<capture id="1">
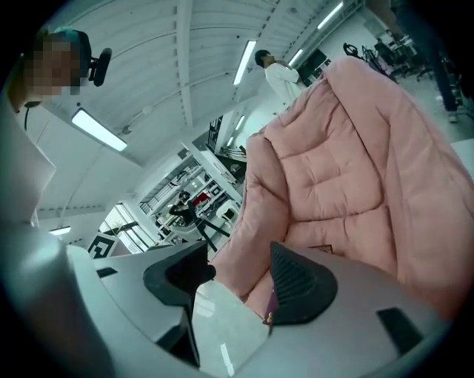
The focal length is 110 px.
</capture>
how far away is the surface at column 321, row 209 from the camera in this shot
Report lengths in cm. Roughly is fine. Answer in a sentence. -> It's roughly 35 centimeters from the lens.
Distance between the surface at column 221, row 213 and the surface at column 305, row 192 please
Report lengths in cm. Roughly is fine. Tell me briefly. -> About 182 centimeters.
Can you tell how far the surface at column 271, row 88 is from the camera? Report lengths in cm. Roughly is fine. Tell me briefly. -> About 328 centimeters from the camera.
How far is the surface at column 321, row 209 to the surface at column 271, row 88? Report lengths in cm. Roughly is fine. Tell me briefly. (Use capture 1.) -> Around 493 centimeters, point to point.
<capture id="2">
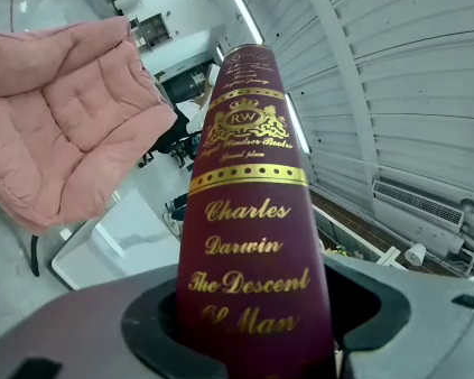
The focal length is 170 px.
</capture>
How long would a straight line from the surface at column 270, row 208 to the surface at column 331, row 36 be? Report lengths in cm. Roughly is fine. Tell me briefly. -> Estimated: 233 centimeters.
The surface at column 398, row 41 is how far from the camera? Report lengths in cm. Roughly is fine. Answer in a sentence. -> It's 76 centimeters away.
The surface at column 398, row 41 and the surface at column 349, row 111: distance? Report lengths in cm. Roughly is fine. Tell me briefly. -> Straight line: 119 centimeters.
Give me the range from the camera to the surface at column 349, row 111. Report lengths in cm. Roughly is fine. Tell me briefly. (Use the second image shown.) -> Depth: 192 centimeters.
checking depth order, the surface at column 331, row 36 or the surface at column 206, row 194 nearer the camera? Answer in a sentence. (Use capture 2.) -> The surface at column 206, row 194 is nearer the lens.
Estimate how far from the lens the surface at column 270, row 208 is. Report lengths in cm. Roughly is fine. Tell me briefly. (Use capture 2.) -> 7 centimeters.
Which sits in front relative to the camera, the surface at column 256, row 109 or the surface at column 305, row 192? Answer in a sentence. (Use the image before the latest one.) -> Pretty sure it's the surface at column 305, row 192.
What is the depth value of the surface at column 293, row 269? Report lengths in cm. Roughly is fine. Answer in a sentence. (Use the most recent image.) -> It's about 6 centimeters away.
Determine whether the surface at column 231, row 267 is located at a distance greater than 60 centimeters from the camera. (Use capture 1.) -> no
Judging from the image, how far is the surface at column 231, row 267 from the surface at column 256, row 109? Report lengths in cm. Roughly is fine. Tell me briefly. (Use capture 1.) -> Approximately 536 centimeters.
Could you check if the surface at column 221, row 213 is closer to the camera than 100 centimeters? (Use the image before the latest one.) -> no
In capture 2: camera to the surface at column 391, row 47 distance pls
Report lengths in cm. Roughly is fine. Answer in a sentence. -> It's roughly 87 centimeters from the lens.
